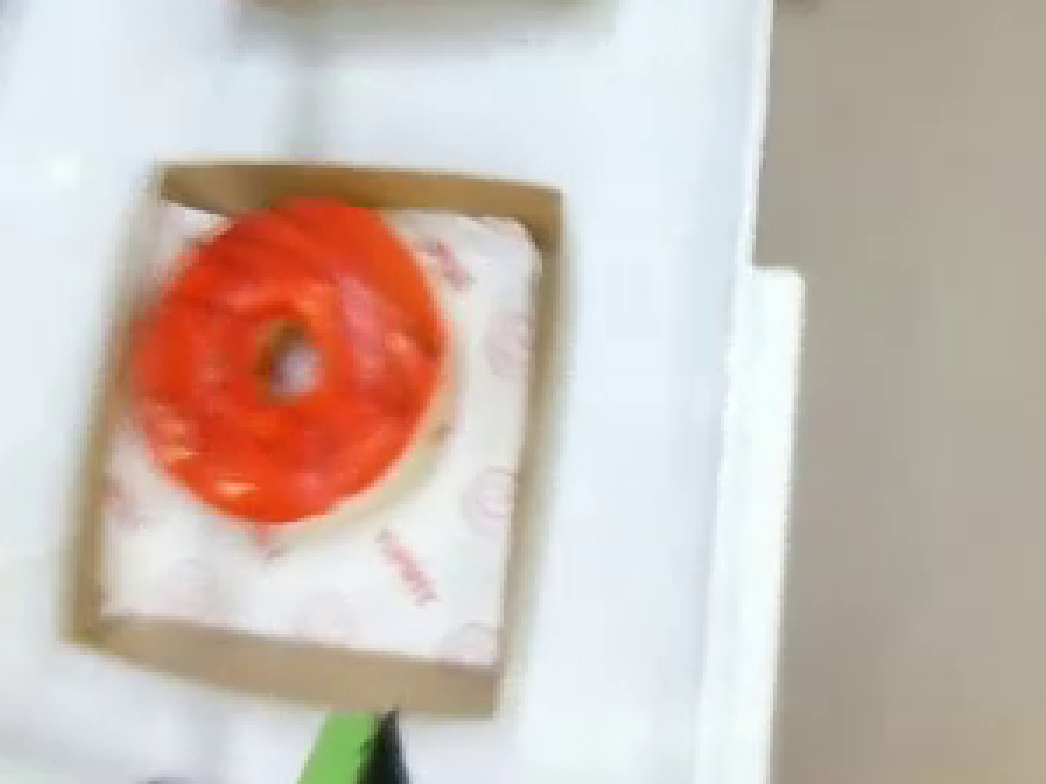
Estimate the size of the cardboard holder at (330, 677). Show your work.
Actual size ≈ 14.9 cm
Opposite edges: (287, 698), (352, 171)
Apparent size = √((352 − 287)² + (698 − 171)²) = 531 px
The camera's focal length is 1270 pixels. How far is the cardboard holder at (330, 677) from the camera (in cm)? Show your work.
Depth = focal length × actual size ÷ apparent size = 1270 × 14.9 ÷ 531 = 35.6 cm
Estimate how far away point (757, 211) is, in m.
0.34
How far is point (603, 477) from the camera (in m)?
0.35
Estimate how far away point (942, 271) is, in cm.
35.8
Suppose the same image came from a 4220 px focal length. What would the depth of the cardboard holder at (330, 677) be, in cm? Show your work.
Depth = focal length × actual size ÷ apparent size = 4220 × 14.9 ÷ 531 = 118.4 cm
